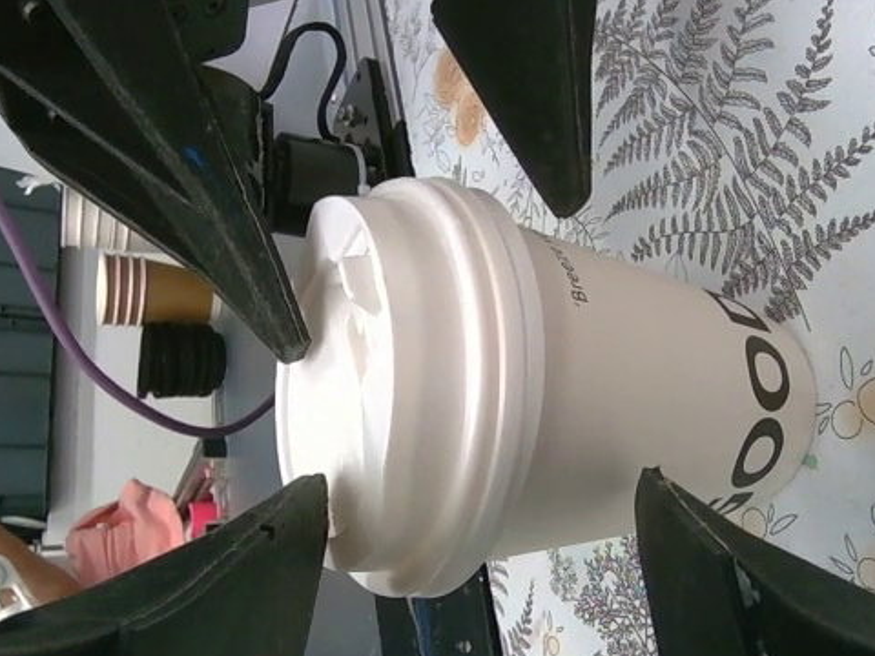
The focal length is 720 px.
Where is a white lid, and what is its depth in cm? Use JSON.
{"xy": [409, 401], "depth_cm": 12.1}
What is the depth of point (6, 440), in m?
2.043
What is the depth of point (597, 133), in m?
0.278
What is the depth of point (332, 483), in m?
0.147
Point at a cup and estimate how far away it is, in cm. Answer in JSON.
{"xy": [494, 378], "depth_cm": 12.4}
